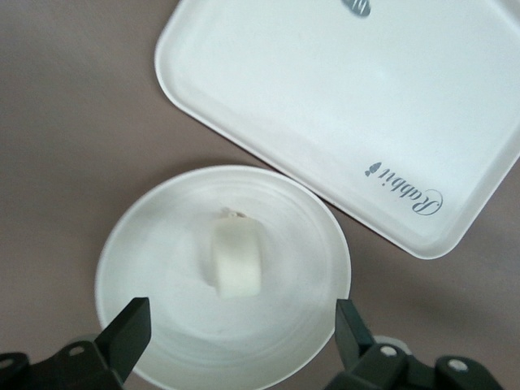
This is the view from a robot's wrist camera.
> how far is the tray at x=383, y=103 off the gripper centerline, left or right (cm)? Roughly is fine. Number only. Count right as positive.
11
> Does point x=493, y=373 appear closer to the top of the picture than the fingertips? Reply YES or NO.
NO
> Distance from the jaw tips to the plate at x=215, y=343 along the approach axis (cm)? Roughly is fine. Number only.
11
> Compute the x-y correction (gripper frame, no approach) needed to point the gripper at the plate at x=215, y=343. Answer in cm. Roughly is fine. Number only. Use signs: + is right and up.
[-3, -8]
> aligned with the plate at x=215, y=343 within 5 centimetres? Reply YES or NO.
NO
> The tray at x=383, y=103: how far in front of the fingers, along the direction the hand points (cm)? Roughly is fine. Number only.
11
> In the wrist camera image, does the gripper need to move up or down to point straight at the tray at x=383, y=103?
up
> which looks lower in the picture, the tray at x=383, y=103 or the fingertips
the fingertips
